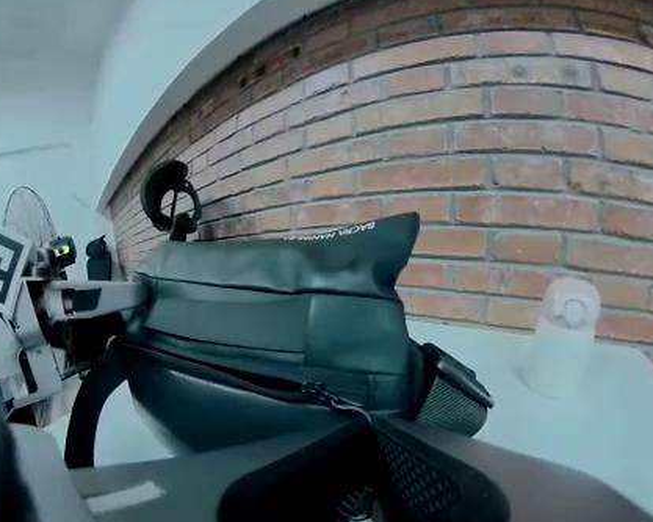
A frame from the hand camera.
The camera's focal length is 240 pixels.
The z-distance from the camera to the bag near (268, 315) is 5.5in.
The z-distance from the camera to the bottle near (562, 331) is 6.0in.
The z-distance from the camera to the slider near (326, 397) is 4.4in.
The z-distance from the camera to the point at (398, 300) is 4.6in.
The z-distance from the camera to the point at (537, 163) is 10.5in.
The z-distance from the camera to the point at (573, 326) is 5.7in.
